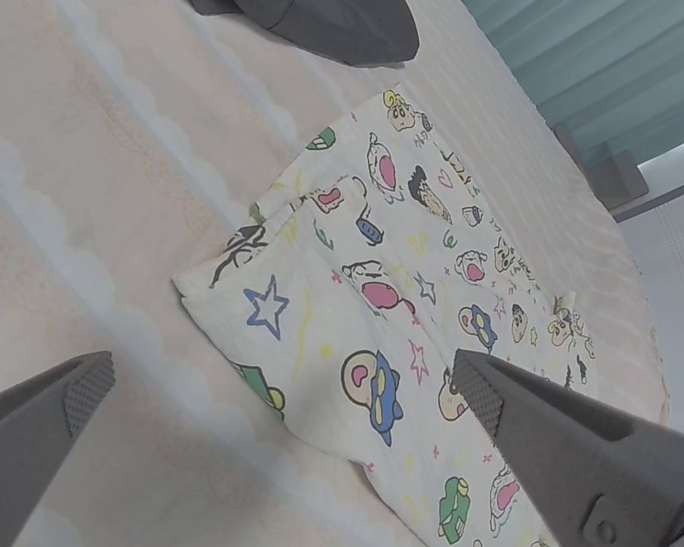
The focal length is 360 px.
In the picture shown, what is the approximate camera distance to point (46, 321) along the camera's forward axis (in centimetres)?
10.6

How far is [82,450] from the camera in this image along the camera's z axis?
0.351 ft

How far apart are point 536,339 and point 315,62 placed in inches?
15.82

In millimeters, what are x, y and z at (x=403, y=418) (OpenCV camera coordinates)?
(36, 84, 211)

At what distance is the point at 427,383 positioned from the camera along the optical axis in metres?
0.236

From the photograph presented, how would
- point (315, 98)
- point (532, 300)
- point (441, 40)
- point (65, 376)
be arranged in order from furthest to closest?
point (441, 40)
point (532, 300)
point (315, 98)
point (65, 376)

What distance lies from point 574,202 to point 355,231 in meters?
0.957

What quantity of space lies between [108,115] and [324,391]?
0.546ft

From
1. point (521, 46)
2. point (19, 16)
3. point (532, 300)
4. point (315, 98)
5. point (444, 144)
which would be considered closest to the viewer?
point (19, 16)

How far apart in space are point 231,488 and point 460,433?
17.2 cm

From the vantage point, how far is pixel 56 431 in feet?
0.220

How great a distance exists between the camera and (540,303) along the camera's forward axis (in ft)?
1.500

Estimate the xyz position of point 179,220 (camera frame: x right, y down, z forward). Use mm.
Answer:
(-74, -22, 153)

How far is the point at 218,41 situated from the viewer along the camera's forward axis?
193mm

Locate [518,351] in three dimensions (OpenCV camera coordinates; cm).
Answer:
(18.8, 8.9, 38.5)

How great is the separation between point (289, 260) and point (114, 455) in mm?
106

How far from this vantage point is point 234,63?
20.0 cm

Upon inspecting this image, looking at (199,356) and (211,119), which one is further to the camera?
(211,119)

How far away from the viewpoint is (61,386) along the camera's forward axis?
68 millimetres

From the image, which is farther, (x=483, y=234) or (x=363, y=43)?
(x=483, y=234)

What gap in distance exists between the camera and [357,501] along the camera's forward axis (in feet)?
0.616

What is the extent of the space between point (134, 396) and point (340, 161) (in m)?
0.186

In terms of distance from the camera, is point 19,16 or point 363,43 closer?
point 19,16
